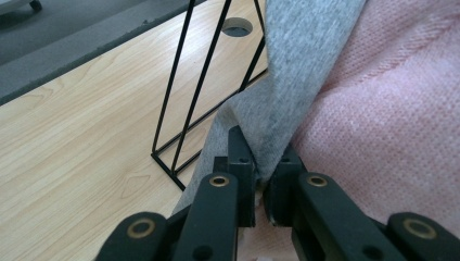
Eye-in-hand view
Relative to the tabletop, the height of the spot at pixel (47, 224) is 0 mm.
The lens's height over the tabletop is 216 mm.
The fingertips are 117 mm off the tabletop.
